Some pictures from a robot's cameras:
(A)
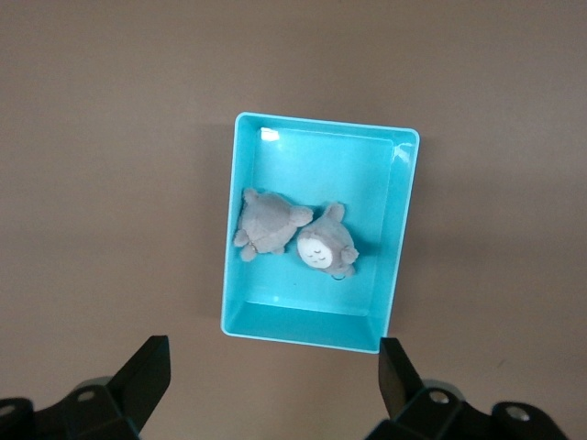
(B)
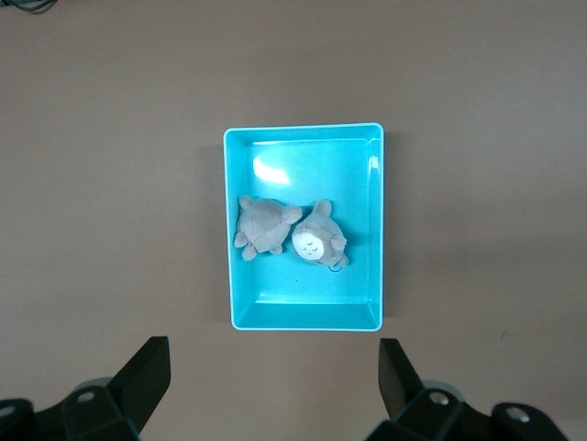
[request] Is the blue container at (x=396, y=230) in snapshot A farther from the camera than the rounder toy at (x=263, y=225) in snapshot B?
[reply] No.
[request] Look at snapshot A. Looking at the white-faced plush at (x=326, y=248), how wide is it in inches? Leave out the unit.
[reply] 3.3
